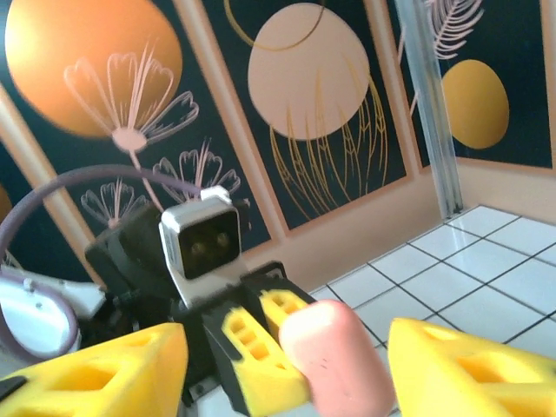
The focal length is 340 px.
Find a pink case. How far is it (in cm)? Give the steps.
Pixel: (325, 340)
Edges: (308, 381), (372, 346)
Span in pixels = √((372 − 308)² + (381 − 346)²) = 73 px
True span ≈ 3.5 cm
Depth = focal length × true span ÷ span in pixels = 340 × 3.5 ÷ 73 = 16.3 cm
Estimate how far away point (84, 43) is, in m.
0.559
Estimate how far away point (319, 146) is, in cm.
72.2
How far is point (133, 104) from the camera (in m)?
0.602
